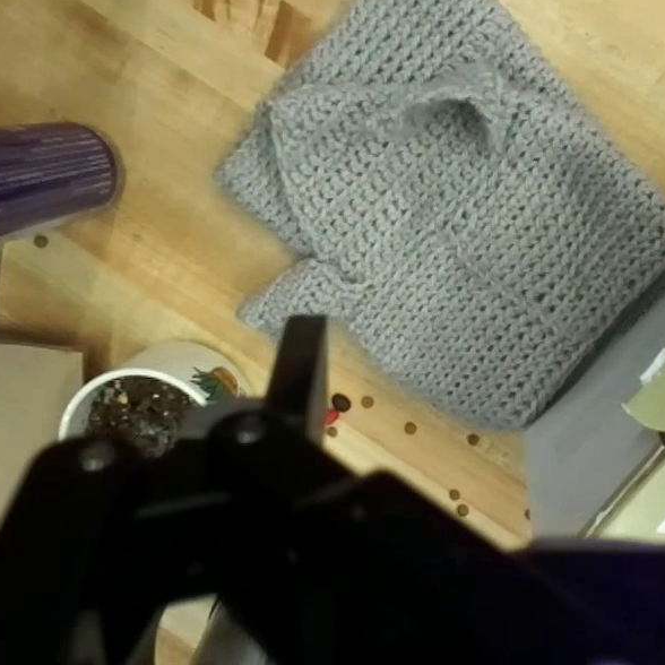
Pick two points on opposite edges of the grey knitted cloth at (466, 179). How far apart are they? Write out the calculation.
Real size ~ 14.7 cm
Endpoints: (344, 322), (556, 75)
Size in pixels = sqrt((556 - 344)**2 + (322 - 75)**2) = 326 px
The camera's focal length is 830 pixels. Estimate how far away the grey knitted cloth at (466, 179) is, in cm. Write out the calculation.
Distance = focal length * real size / size in pixels = 830 * 14.7 / 326 = 37.4 cm
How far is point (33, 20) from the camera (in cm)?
40.6
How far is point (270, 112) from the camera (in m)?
0.361
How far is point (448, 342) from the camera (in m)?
0.378
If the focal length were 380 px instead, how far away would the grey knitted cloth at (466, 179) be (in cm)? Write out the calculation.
Distance = focal length * real size / size in pixels = 380 * 14.7 / 326 = 17.1 cm
